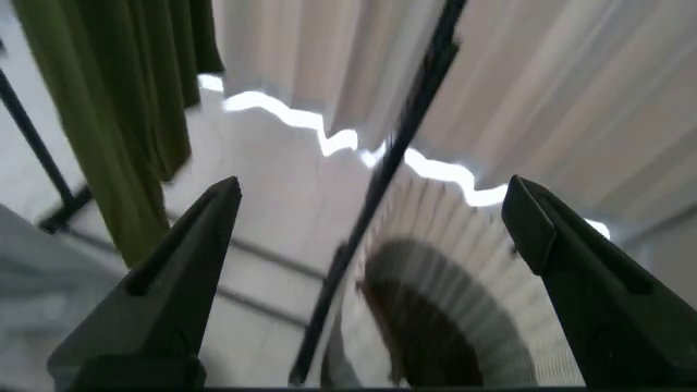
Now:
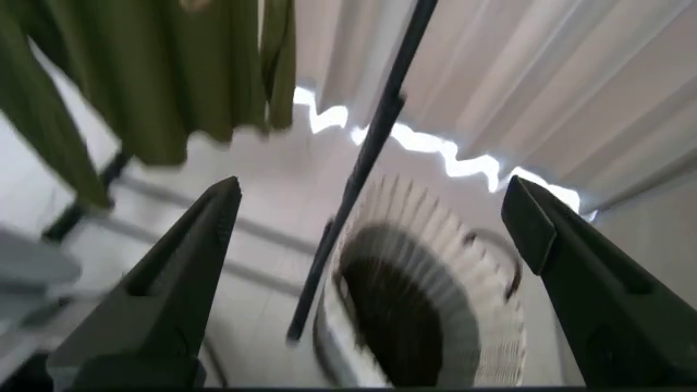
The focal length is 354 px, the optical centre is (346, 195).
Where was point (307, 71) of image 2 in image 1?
[314, 92]
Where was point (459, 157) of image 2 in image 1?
[477, 186]
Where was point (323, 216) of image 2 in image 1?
[332, 241]
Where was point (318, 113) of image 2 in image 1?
[327, 137]
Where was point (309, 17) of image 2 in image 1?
[323, 34]
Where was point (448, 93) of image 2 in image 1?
[466, 113]
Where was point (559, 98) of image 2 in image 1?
[586, 116]
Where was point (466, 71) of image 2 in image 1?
[486, 89]
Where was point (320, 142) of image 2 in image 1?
[329, 165]
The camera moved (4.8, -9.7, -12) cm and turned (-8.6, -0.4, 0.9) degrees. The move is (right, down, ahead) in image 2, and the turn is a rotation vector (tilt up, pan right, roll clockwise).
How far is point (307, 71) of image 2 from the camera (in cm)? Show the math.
Match in image 1: (314, 92)
Lens distortion: small
Without the rotation = (314, 92) rotated by (8.6, 0.4, -0.9) degrees = (313, 32)
Parallax in y = 32 − 71 = -39 px
Pixels from centre = 32 − 195 = -163 px
Depth = (focal length × move down − pixels from centre × move ahead) / parallax = (354 × (-9.7) − (-163) × (-12)) / (-39) = (-3433.8 − 1956) / (-39) = -5389.8 / (-39) = 138.2 cm
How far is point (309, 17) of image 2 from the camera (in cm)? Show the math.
Match in image 1: (323, 34)
Lens distortion: small
Without the rotation = (323, 34) rotated by (8.6, 0.4, -0.9) degrees = (320, -35)
Parallax in y = -35 − 17 = -52 px
Pixels from centre = -35 − 195 = -230 px
Depth = (focal length × move down − pixels from centre × move ahead) / parallax = (354 × (-9.7) − (-230) × (-12)) / (-52) = (-3433.8 − 2760) / (-52) = -6193.8 / (-52) = 119.1 cm
